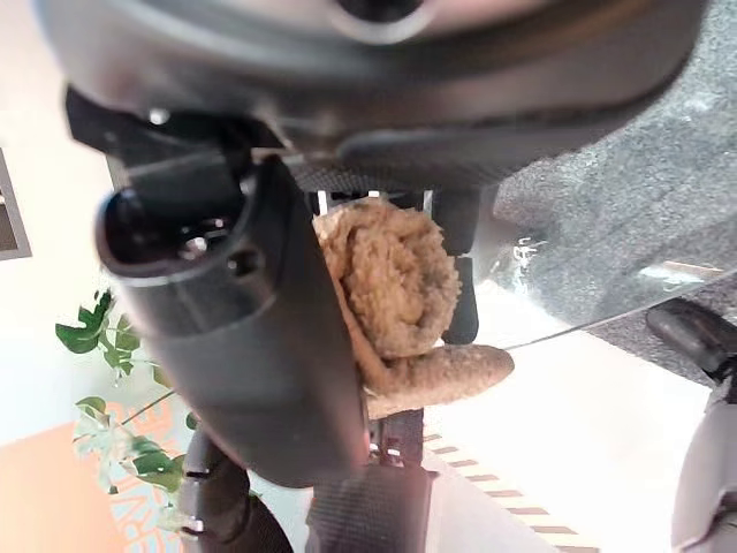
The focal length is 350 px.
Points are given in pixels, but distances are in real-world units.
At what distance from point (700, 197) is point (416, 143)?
2.018 ft

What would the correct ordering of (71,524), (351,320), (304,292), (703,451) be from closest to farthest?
(304,292) → (351,320) → (703,451) → (71,524)

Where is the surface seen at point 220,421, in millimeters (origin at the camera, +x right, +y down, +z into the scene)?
(-29, 27, 71)

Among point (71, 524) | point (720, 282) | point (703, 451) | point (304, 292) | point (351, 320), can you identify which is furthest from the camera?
point (71, 524)

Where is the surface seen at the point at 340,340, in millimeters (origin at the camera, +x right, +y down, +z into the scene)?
(-5, 12, 75)

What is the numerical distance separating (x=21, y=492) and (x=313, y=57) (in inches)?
61.04

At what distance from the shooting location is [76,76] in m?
0.045

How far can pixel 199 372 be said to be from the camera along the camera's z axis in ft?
0.205

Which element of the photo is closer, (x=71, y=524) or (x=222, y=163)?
(x=222, y=163)

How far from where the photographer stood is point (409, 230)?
0.098 metres

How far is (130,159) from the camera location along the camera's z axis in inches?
2.05

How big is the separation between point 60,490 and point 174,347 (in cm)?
149.4

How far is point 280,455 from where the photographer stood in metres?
0.080

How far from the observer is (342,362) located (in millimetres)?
77

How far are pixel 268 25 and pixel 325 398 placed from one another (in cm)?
6.4

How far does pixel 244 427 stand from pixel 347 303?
3.7 cm

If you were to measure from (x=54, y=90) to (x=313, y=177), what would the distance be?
1630 millimetres

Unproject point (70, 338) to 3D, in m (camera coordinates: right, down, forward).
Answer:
(-0.889, 0.155, 1.057)

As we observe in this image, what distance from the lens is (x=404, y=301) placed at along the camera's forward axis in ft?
0.308

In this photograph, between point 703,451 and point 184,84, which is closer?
point 184,84

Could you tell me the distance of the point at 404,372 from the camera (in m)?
0.096

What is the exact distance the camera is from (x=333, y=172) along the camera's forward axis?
0.241 ft
